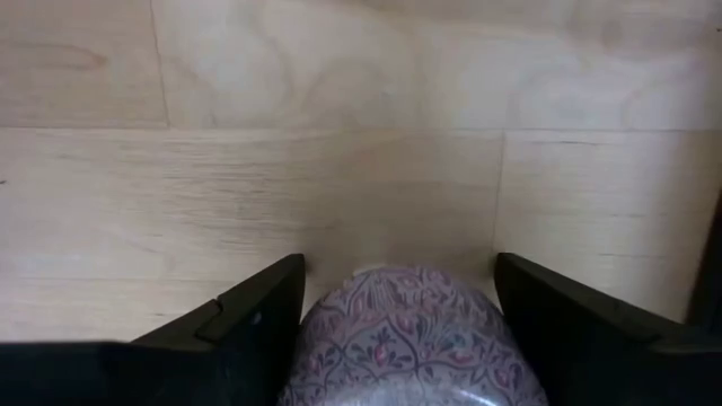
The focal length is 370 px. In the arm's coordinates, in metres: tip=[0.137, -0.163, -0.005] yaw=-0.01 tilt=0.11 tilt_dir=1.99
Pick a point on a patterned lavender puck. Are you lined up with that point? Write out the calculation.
Patterned lavender puck: pixel (412, 332)
Going straight down, the gripper lands at: (398, 268)
Offset right in the picture ≈ 0.001 m
Offset up in the picture ≈ 0.001 m
Picture right, in the arm's axes = (cos(yaw), sin(yaw)) = (cos(-0.01), sin(-0.01)) = (1.000, -0.010)
Picture up, in the arm's axes = (-sin(yaw), cos(yaw)) = (0.010, 1.000)
Move = offset right × picture right + offset up × picture up = 0.001 × (1.000, -0.010) + 0.001 × (0.010, 1.000) = (0.001, 0.001) m
Goal = tip + move = (0.137, -0.163) + (0.001, 0.001) = (0.138, -0.162) m
Distance to move = √(0.001² + 0.001²) = 0.001 m
Lined up (within 0.02 m)? 0.001 < 0.02, so yes
